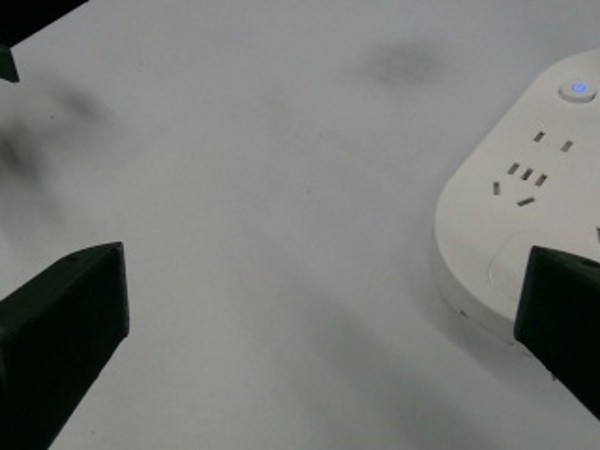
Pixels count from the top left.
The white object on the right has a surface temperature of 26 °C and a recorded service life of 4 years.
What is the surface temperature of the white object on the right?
The surface temperature of the white object is 26 °C.

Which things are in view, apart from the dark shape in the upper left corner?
Gripper fingers, white power strip, pale surface

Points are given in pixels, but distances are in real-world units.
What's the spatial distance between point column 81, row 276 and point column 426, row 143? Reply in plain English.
My estimate is 22.2 cm.

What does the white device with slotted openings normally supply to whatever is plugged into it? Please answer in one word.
Electricity

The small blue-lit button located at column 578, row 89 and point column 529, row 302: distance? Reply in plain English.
17.1 cm

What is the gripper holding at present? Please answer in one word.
Nothing

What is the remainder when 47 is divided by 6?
The remainder is 5

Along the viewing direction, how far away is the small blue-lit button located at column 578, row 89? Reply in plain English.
21.0 cm.

